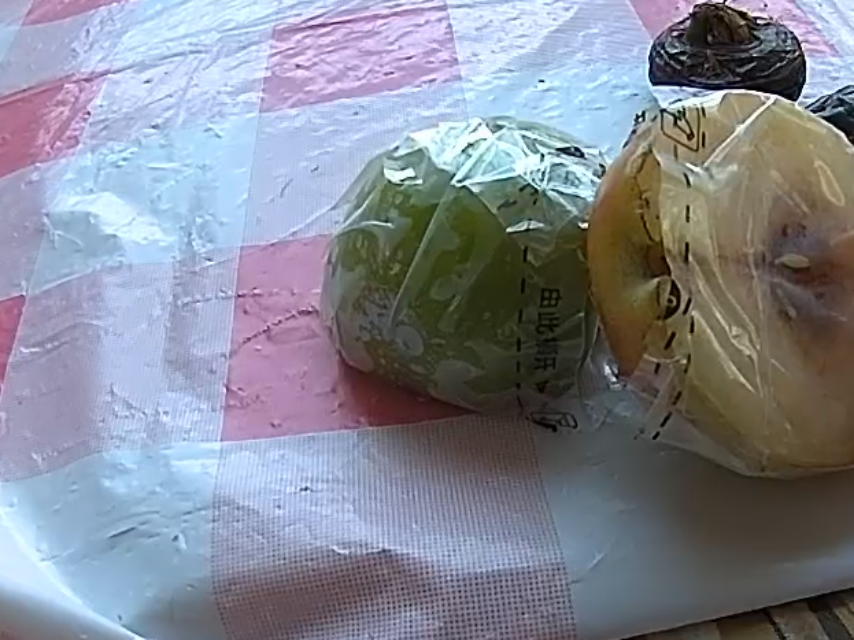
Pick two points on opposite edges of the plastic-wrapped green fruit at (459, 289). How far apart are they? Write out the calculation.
Physical size ≈ 5.0 cm
Edges: (454, 403), (468, 121)
Apparent size = sqrt((468 - 454)^2 + (403 - 121)^2) = 282 px
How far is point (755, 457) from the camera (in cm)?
11.7
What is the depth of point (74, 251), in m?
0.183
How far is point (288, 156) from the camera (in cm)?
20.1
